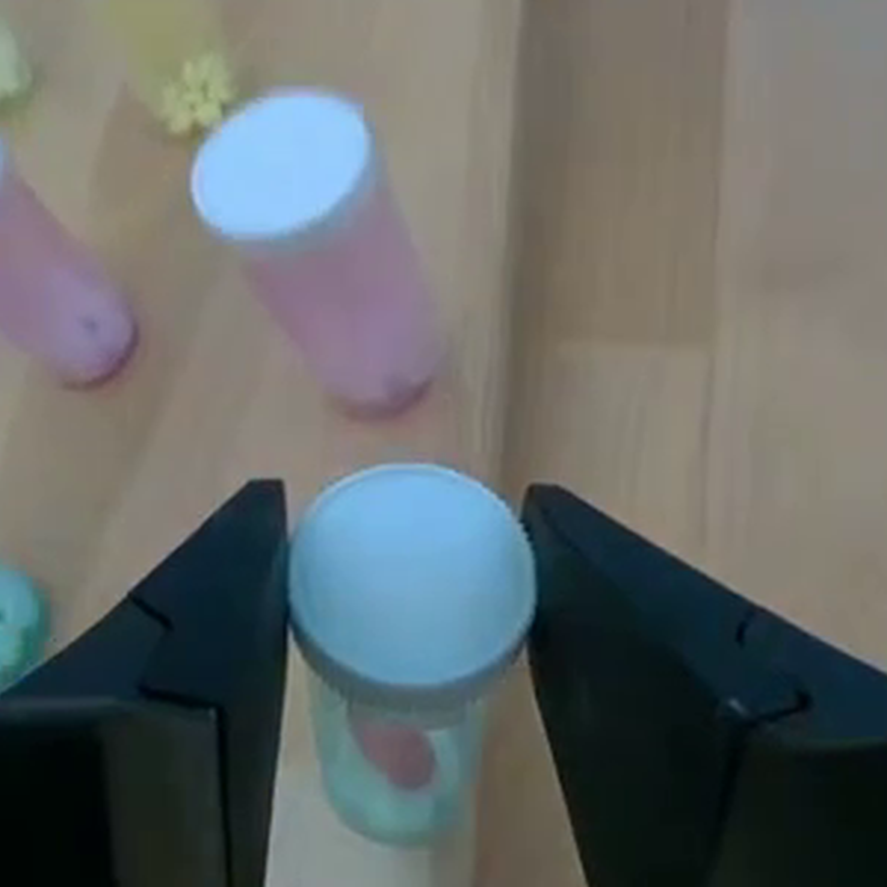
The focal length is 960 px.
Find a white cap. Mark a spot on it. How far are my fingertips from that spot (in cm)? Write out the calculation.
Where the fingertips would meet: pixel (413, 545), depth ≈ 11.0 cm
White cap: pixel (412, 557), depth ≈ 10.2 cm
Ahead = object depth - fingertip depth = 10.2 - 11.0 = -0.8 cm
Right of the fingertips ≈ -0.1 cm
Down from the fingertips ≈ 0.0 cm
Straight-line distance = sqrt(ahead^2 + right^2 + down^2) = sqrt((-0.8)^2 + (-0.1)^2 + 0.0^2) = 0.8 cm
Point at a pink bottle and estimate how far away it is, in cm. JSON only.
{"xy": [294, 196], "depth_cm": 13.3}
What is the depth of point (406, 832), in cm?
14.1
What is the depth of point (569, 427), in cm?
22.0
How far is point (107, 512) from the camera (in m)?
0.190
